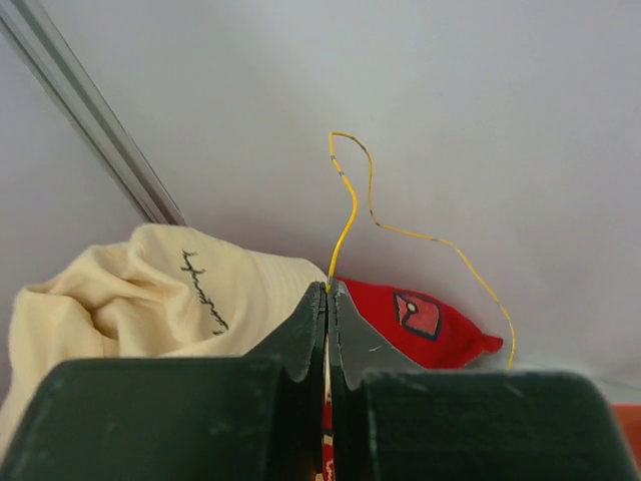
Q: How far does the spot at pixel [553, 147] lie from the point of view of this shot in cm?
A: 23.8 cm
Q: Give the depth of the spot at pixel [406, 294] relative to the camera. Report lengths in cm.
A: 33.9 cm
Q: I want to know how far the spot at pixel [92, 49] is from the spot at pixel [553, 147]. Report lengths in cm.
A: 38.1 cm
Q: What's the length of the vector from the spot at pixel [432, 16] to the spot at pixel [134, 142] in cm?
A: 33.3 cm
Q: What's the camera depth reading for the spot at pixel [472, 307] in cm?
A: 37.3 cm
Q: Is the spot at pixel [92, 49] nearer the camera than the spot at pixel [134, 142] is? Reply YES or NO.
A: YES
Q: From where this photo was taken, how far away is the spot at pixel [575, 93] in cm?
A: 21.3 cm
